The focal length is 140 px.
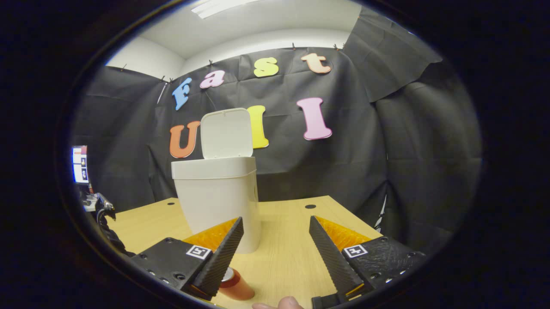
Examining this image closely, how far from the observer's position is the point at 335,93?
0.721m

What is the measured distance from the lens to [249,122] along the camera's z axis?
1.467 ft

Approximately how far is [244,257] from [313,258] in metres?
0.180

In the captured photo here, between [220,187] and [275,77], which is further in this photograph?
[275,77]

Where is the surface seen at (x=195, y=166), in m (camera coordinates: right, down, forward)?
(-0.177, 0.016, 0.261)

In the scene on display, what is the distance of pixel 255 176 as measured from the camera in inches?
16.32

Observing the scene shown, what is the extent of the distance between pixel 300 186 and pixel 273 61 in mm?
1100

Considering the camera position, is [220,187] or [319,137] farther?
[319,137]

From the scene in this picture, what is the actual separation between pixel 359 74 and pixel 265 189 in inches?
43.75

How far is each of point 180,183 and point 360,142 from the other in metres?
0.869

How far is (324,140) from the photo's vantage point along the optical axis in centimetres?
74.5

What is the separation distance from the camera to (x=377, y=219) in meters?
0.688

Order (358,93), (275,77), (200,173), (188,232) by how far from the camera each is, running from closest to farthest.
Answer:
(200,173) < (188,232) < (358,93) < (275,77)

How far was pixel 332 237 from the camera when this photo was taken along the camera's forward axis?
0.093 m

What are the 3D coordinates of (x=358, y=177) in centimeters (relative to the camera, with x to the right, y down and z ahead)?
(48.8, 12.0, 71.2)

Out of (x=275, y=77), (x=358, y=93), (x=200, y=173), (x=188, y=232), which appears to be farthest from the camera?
(x=275, y=77)

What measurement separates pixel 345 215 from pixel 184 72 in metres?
2.065

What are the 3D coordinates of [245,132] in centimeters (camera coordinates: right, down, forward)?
(-10.5, -10.4, 44.7)

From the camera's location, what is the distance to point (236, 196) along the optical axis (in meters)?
0.277

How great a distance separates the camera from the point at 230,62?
89.0cm

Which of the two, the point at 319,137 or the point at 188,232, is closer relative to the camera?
the point at 188,232

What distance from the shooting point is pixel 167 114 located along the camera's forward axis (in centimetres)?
91.0

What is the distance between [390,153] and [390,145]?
5.6cm
